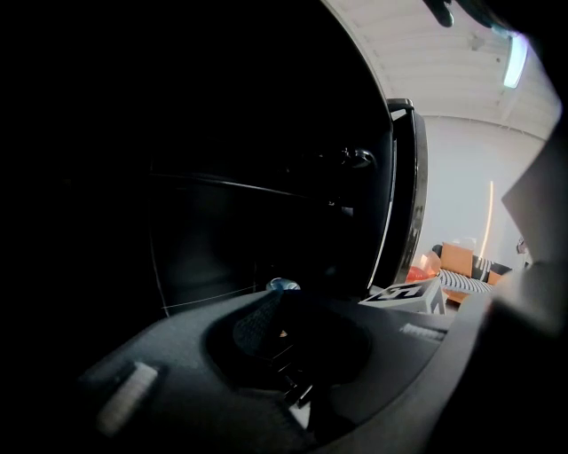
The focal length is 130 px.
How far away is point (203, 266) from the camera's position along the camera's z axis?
0.314 meters

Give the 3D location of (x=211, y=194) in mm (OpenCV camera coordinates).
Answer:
(-171, -74, 297)

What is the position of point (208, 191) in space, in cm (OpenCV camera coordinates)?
(-17.7, -8.1, 28.9)

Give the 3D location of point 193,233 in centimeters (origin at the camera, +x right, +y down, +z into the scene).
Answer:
(-21.1, 2.0, 28.5)

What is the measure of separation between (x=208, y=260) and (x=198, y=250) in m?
0.039

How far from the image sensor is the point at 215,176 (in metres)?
0.292

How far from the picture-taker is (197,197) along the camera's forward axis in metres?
0.275

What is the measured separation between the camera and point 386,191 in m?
0.168

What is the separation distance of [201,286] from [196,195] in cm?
24.4

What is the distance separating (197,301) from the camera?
31.2 centimetres

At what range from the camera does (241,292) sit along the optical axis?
0.411 meters

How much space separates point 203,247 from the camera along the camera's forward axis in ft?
1.006

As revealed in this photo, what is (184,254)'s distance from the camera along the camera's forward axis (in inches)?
10.82

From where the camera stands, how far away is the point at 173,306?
263mm
